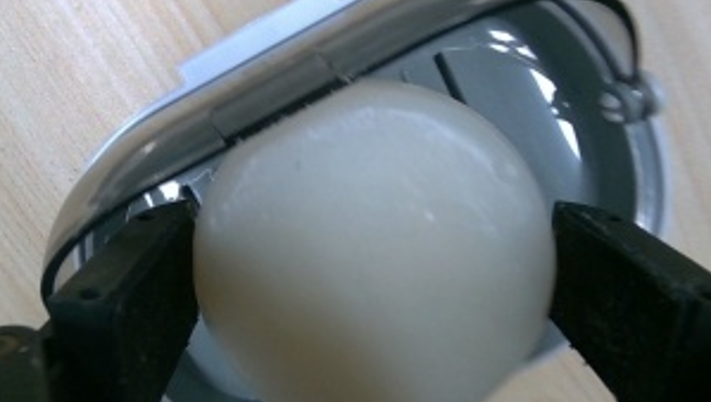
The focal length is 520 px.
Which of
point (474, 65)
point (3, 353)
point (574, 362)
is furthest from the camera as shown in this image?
point (574, 362)

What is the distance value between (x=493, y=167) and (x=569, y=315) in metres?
0.034

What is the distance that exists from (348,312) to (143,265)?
3.1 cm

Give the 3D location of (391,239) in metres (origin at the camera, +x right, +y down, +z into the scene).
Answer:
(0.005, 0.006, 0.077)

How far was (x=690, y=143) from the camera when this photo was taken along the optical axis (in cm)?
15.8

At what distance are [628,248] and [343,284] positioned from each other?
43mm

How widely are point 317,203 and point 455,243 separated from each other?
0.85 inches

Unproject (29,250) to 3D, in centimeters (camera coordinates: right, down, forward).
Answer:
(-9.9, 1.5, 15.2)

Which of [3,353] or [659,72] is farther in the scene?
[659,72]

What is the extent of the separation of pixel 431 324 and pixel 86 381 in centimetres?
4.9

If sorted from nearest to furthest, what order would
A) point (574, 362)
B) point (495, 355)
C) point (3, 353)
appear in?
point (3, 353)
point (495, 355)
point (574, 362)

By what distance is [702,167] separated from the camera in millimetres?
160

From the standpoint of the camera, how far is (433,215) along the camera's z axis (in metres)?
0.077

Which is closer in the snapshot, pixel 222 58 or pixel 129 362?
pixel 129 362

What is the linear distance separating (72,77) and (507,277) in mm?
127

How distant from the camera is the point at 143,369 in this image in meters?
0.071

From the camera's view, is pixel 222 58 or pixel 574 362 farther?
pixel 574 362

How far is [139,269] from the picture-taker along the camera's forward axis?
7.2 centimetres

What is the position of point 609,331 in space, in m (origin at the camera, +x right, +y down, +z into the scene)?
(0.040, 0.021, 0.083)

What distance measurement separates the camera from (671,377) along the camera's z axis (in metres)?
0.071

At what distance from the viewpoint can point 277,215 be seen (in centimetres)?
7.7

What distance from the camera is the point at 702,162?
6.28 inches

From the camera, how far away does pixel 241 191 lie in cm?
7.8
